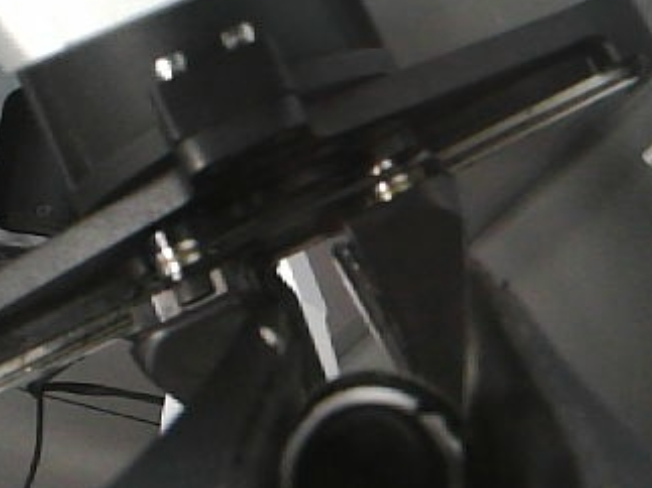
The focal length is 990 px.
side shift to align with the dark tube at (374, 484)	0.2cm to the left
sensor-to-dark tube at (374, 484) distance	9.4cm
